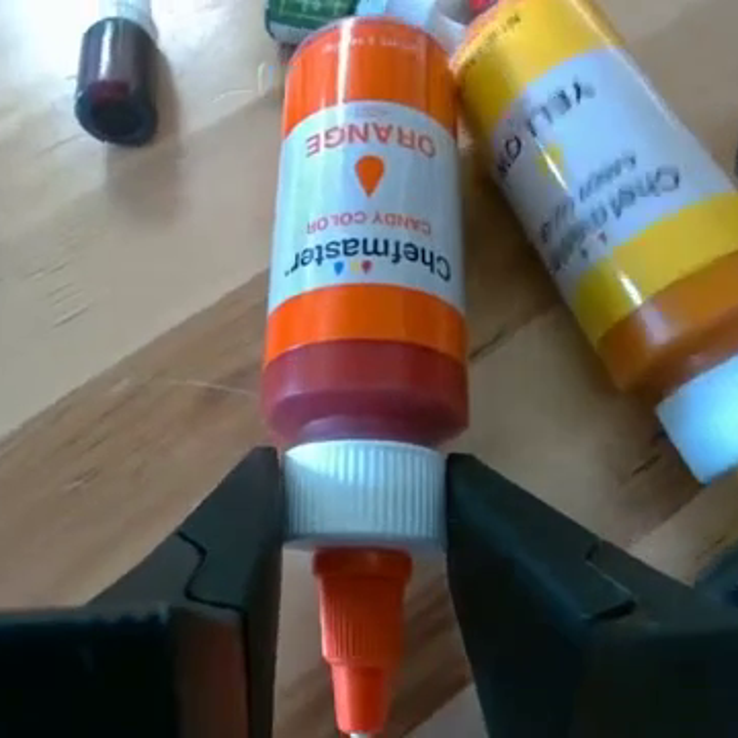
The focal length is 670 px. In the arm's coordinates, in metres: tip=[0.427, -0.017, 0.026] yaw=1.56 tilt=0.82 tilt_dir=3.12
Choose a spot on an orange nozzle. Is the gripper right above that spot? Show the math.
Orange nozzle: pixel (363, 616)
Spot straight below the gripper: (383, 490)
Error right in the picture ≈ -0.004 m
Error up in the picture ≈ -0.020 m
Picture right, in the arm's axes = (cos(yaw), sin(yaw)) = (cos(1.56), sin(1.56)) = (0.011, 1.000)
Picture up, in the arm's axes = (-sin(yaw), cos(yaw)) = (-1.000, 0.011)
Move = error right × picture right + error up × picture up = -0.004 × (0.011, 1.000) + (-0.020) × (-1.000, 0.011) = (0.020, -0.004) m
Goal = tip + move = (0.427, -0.017) + (0.020, -0.004) = (0.447, -0.021) m
Length of the move = √(0.020² + (-0.004)²) = 0.02040 m
Lined up (within 0.02 m)? 0.02040 ≥ 0.02, so no
